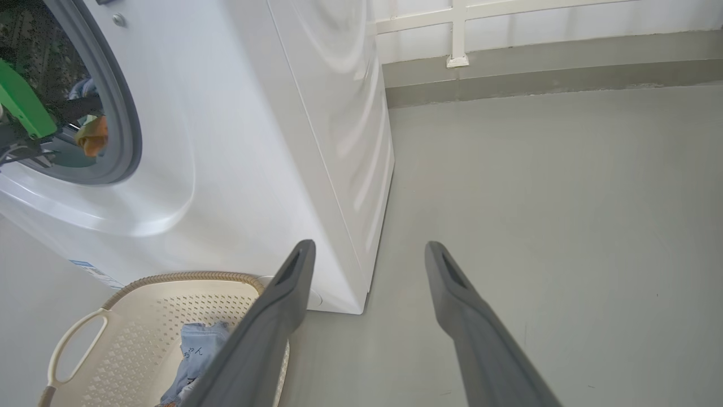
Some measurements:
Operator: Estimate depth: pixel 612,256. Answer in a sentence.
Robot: That's 392 mm.
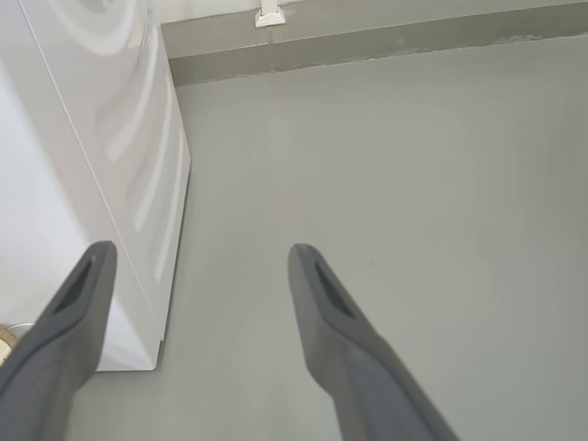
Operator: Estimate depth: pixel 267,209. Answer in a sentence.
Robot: That's 638 mm.
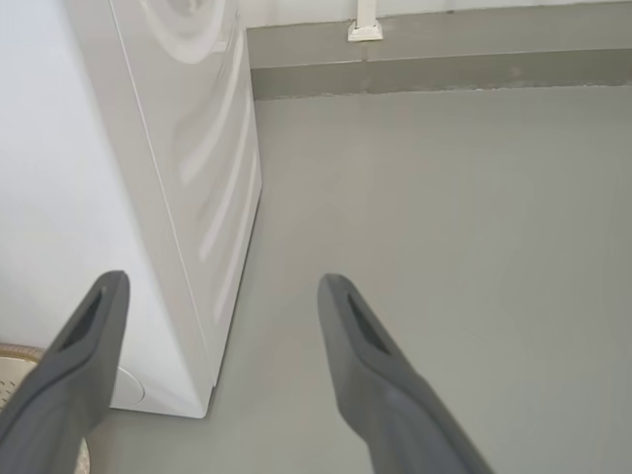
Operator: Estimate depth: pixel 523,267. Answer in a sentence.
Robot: That's 602 mm.
